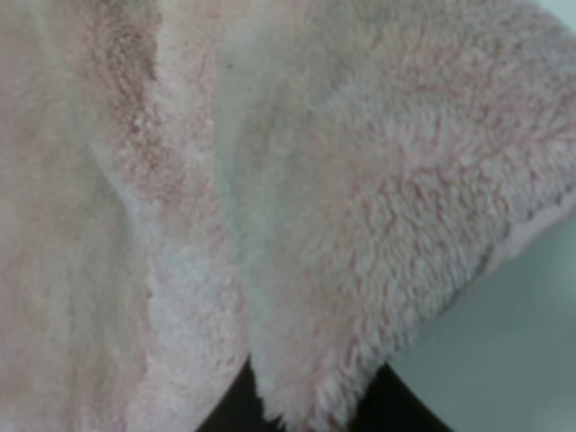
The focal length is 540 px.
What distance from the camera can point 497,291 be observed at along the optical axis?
19.0 centimetres

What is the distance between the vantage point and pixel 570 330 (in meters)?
0.19

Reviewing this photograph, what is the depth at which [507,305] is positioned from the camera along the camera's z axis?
192 mm

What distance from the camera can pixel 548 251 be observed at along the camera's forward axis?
0.19 m

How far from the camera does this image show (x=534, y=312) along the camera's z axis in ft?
0.63
